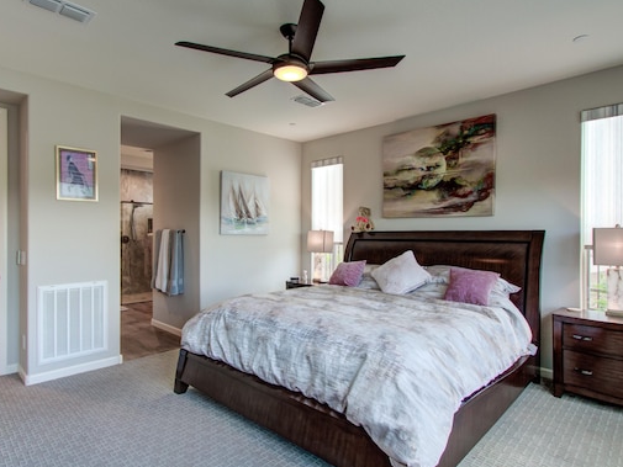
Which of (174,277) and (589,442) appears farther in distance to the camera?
(174,277)

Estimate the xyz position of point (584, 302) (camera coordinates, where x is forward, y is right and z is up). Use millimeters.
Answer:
(3650, 2539, -646)

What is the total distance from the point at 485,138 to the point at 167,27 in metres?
3.35

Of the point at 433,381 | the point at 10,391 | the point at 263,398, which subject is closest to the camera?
the point at 433,381

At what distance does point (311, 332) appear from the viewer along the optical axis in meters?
2.52

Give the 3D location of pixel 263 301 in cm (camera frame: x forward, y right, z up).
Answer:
(327, -42, -59)

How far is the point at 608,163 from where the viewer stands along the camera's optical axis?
3.56m

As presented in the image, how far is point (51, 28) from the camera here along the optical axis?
2.69 m

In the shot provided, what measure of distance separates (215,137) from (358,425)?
4.07 m

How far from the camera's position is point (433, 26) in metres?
2.76

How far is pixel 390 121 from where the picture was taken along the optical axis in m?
5.05

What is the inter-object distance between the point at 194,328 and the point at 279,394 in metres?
1.09

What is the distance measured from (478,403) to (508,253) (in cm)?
199

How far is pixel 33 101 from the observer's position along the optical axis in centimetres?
348

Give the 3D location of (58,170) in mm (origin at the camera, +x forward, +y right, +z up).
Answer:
(3606, -2459, 610)

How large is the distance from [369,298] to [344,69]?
207 cm

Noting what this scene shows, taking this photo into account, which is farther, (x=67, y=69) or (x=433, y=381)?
(x=67, y=69)

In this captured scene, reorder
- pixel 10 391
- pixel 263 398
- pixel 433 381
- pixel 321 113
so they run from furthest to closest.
pixel 321 113 > pixel 10 391 > pixel 263 398 > pixel 433 381

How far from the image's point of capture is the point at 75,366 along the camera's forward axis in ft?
12.2

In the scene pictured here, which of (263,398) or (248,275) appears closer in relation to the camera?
(263,398)

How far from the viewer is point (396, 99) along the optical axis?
423 centimetres

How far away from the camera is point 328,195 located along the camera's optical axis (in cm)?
587

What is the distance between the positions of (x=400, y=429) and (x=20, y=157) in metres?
4.23
